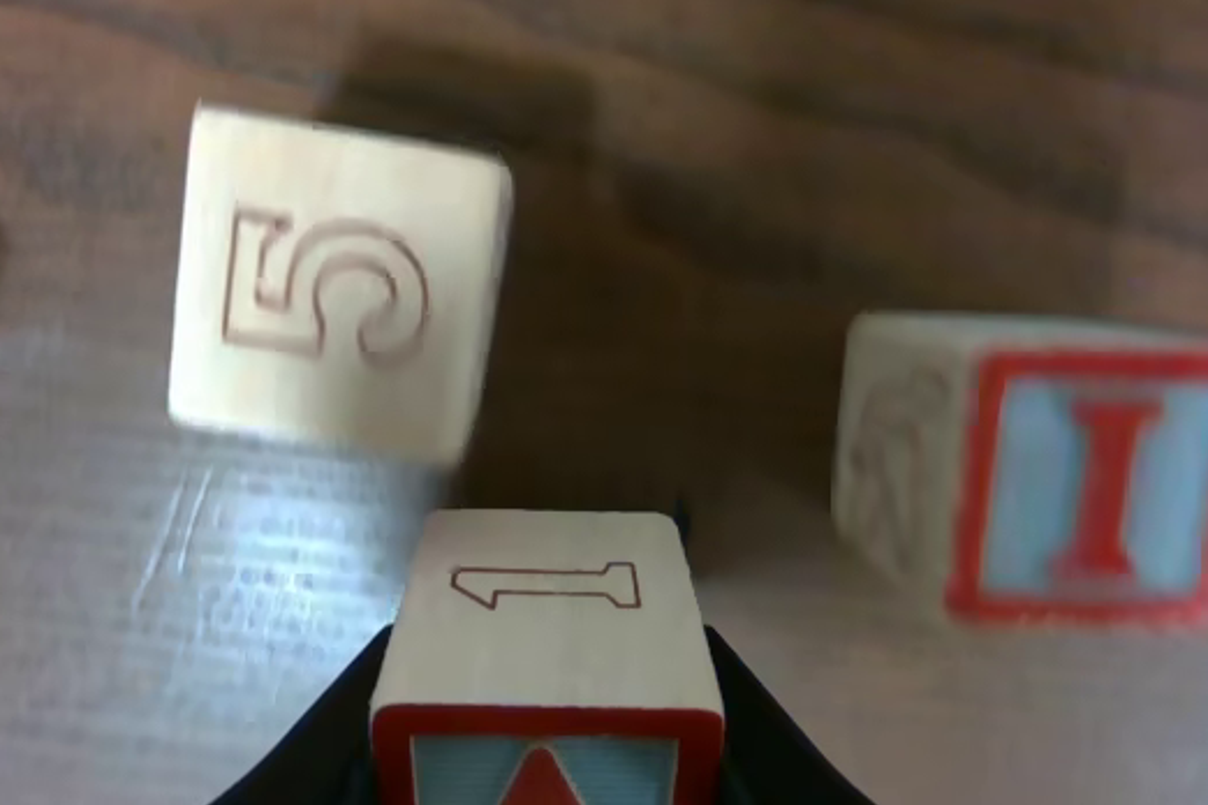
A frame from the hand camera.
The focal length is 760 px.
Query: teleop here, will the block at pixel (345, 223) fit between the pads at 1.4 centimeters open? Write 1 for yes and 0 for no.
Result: 0
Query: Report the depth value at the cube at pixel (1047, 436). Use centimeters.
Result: 7.4 centimeters
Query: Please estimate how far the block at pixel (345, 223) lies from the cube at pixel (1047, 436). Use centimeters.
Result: 7.2 centimeters
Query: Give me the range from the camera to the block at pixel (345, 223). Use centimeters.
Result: 6.9 centimeters
